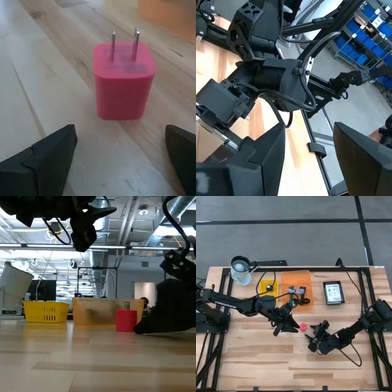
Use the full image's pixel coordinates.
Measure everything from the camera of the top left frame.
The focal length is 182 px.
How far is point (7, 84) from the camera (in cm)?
13.6
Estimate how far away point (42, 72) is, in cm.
14.4
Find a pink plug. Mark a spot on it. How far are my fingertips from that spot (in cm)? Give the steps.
Where the fingertips would meet: at (120, 131), depth ≈ 10.9 cm
Pink plug: at (123, 80), depth ≈ 9.0 cm
Forward = object depth - fingertip depth = 9.0 - 10.9 = -1.9 cm
Right of the fingertips ≈ -0.1 cm
Down from the fingertips ≈ -2.9 cm
Distance = √(forward² + right² + down²) = √((-1.9)² + (-0.1)² + (-2.9)²) = 3.5 cm
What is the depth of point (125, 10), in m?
0.216
